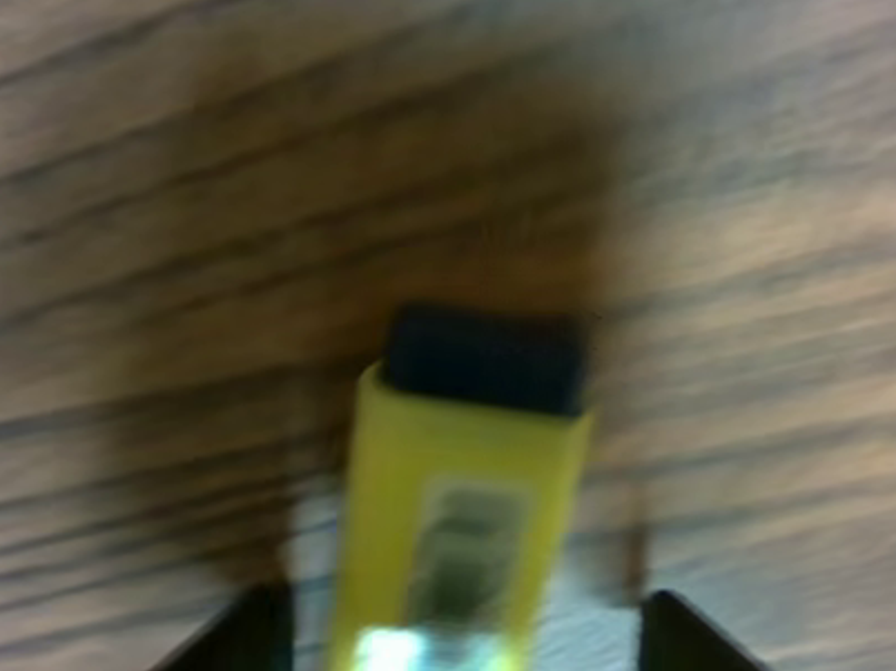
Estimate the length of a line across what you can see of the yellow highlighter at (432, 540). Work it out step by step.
Actual size ≈ 2.3 cm
Edge pixels: (344, 530), (554, 554)
Size in the image = √((554 − 344)² + (554 − 530)²) = 211 px
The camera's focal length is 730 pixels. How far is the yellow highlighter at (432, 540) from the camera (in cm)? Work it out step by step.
Distance from the camera = focal length × actual size / size in the image = 730 × 2.3 / 211 = 8.0 cm
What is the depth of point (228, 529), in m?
0.095
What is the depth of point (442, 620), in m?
0.078
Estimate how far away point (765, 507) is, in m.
0.099
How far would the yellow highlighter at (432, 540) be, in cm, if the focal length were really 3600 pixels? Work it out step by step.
Distance from the camera = focal length × actual size / size in the image = 3600 × 2.3 / 211 = 39.2 cm
